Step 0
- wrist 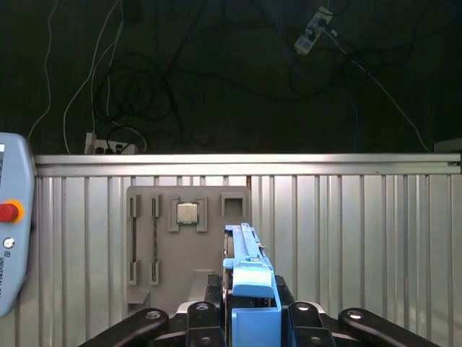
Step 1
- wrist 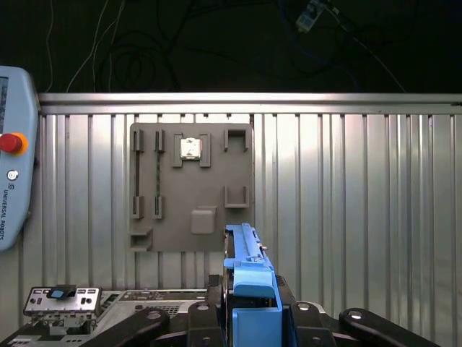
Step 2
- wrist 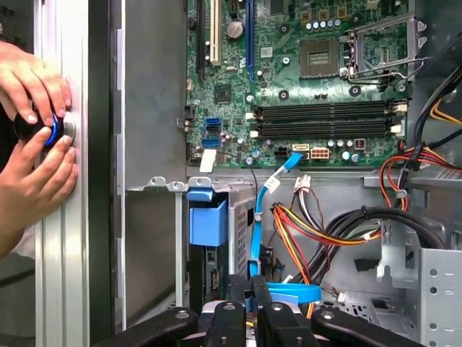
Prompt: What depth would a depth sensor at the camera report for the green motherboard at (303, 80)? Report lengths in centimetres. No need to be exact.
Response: Looks like 32 cm.

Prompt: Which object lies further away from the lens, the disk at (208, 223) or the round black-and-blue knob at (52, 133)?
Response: The more distant is the round black-and-blue knob.

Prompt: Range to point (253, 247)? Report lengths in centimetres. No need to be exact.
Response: Maybe 27 cm.

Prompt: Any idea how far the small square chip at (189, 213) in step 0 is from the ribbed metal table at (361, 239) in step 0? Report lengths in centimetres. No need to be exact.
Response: Close to 31 cm.

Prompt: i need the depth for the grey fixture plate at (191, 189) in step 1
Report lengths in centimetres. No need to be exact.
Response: The camera is 48 cm from the grey fixture plate at (191, 189) in step 1.

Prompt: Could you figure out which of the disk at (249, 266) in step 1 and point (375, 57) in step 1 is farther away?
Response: Looks like point (375, 57) in step 1.

